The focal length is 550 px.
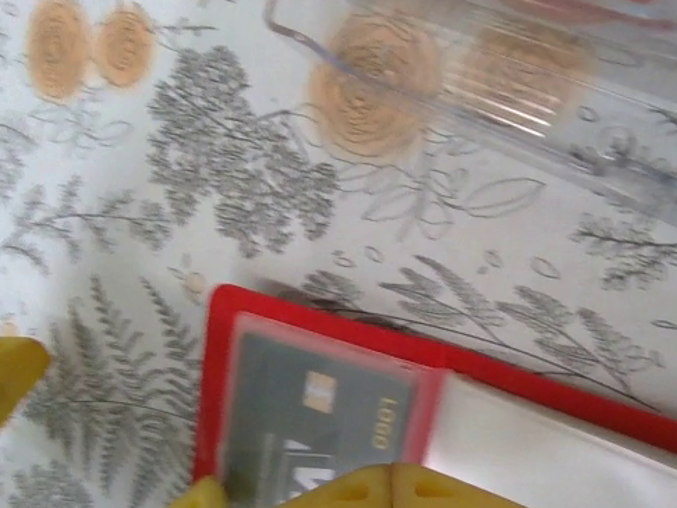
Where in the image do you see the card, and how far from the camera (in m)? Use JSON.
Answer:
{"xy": [305, 418], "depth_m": 0.155}

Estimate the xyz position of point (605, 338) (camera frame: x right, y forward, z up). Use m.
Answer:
(0.063, 0.122, -0.020)

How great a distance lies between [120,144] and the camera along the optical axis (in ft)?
0.696

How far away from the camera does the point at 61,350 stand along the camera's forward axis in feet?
0.790

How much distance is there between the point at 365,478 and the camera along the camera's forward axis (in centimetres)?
8.2

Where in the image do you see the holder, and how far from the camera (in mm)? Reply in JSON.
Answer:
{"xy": [340, 316], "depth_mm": 162}

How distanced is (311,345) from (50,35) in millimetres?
175

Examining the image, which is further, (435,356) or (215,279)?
(215,279)

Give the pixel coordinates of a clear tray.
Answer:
(562, 77)

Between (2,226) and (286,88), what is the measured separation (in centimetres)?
16.9

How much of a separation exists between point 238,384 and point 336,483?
89mm

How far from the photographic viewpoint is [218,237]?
0.187 meters

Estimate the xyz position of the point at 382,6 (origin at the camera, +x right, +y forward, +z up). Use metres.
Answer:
(0.012, 0.150, 0.067)

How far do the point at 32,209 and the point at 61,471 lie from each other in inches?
4.58

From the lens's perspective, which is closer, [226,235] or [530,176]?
[530,176]

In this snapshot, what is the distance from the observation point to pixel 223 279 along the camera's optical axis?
0.614ft

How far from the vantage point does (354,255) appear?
0.159 m

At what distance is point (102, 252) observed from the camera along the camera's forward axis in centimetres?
22.1

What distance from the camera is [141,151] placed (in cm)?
20.6

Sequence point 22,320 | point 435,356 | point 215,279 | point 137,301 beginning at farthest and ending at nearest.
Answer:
point 22,320
point 137,301
point 215,279
point 435,356
